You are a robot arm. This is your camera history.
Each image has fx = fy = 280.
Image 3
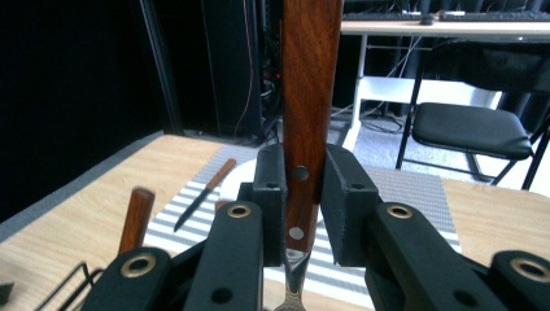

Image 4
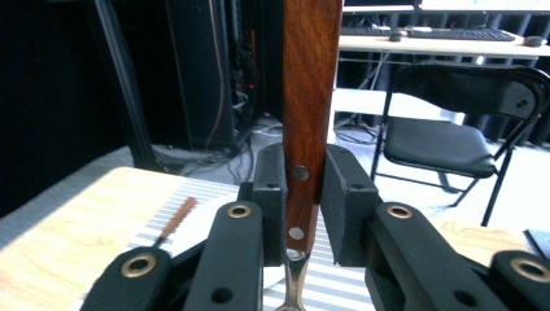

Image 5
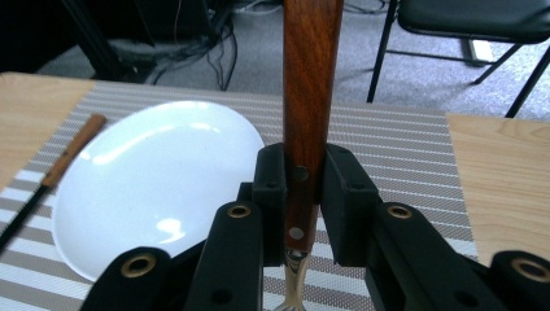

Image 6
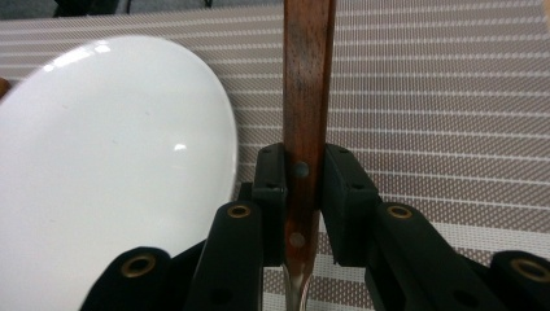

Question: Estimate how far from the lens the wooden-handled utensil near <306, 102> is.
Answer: 8.4 centimeters

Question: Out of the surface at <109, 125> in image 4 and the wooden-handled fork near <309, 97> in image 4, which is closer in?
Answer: the wooden-handled fork near <309, 97> in image 4

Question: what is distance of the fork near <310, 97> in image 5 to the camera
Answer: 8.1 centimeters

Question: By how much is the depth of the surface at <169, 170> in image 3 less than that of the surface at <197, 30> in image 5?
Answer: 83.2 centimeters

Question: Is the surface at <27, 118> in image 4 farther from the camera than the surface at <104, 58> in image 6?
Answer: yes

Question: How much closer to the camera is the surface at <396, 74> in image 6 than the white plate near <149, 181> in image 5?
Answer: 10.7 centimeters

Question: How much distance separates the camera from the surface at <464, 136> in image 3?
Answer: 99.4 centimeters

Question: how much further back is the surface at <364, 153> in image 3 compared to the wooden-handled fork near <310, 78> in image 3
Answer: 165.3 centimeters

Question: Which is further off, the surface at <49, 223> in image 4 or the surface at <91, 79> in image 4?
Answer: the surface at <91, 79> in image 4

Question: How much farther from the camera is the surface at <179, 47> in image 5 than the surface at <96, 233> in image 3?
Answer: 108.3 centimeters

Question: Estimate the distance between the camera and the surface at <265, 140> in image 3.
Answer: 190.7 centimeters

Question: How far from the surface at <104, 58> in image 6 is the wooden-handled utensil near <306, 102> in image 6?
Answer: 19.3 centimeters

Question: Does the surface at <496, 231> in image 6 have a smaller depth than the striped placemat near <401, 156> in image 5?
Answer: yes

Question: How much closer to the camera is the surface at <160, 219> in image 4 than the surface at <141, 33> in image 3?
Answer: 82.9 centimeters

